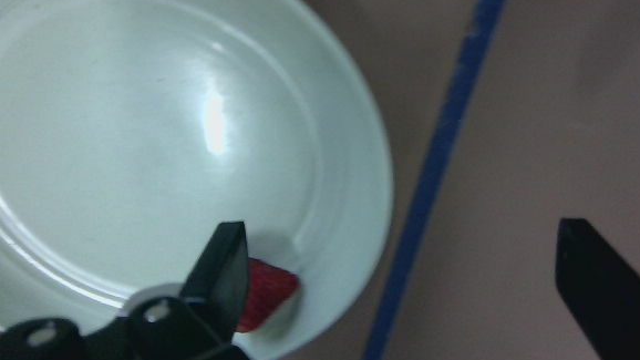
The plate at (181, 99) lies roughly 99 mm from the fingertips.
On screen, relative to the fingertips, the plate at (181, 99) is higher.
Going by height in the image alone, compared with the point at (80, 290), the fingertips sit higher.
